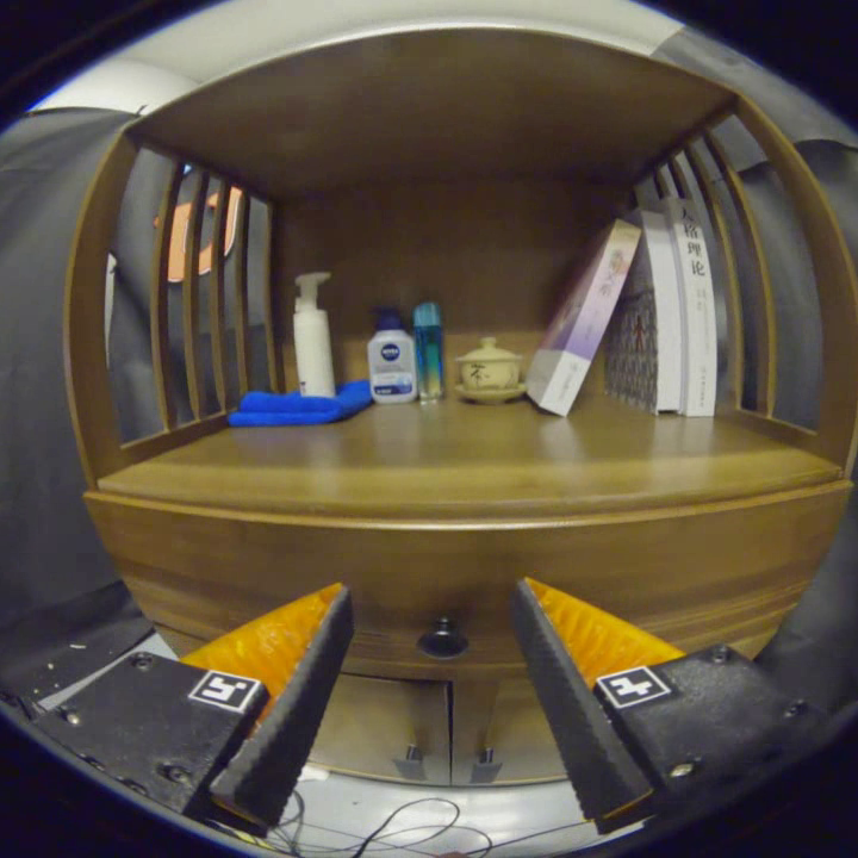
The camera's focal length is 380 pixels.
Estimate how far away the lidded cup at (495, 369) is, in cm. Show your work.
Real size ≈ 7.8 cm
Edges: (456, 373), (523, 367)
Apparent size = √((523 - 456)² + (373 - 367)²) = 67 px
Depth = focal length · real size / apparent size = 380 · 7.8 / 67 = 44.2 cm
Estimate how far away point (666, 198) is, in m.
0.26
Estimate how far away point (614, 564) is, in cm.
16.0
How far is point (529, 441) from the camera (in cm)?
27.3
